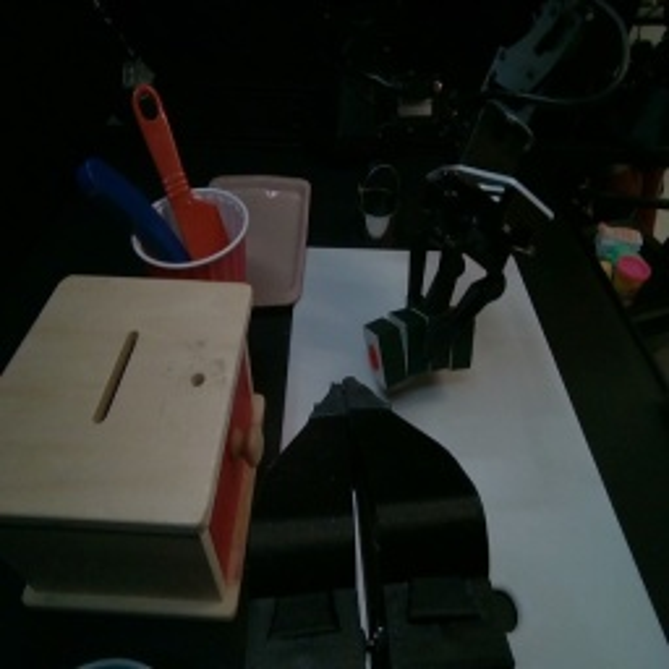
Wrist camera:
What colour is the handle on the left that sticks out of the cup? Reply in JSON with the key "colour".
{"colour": "blue"}
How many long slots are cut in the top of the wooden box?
One slot
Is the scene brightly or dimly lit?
Dimly lit
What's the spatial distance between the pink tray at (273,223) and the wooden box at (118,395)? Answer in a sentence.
The vector from the pink tray at (273,223) to the wooden box at (118,395) has a length of 33.9cm.
